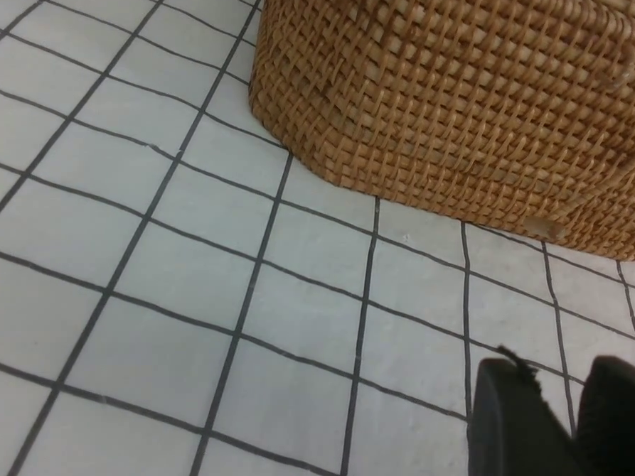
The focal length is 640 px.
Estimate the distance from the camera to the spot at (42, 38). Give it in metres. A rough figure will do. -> 0.30 m
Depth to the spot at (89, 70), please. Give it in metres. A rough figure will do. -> 0.30 m
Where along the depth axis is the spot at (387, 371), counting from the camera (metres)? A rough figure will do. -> 0.24 m
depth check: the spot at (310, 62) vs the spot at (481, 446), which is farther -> the spot at (310, 62)
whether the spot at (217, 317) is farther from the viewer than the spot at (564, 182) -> no
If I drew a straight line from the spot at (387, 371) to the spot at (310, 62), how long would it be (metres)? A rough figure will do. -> 0.14 m
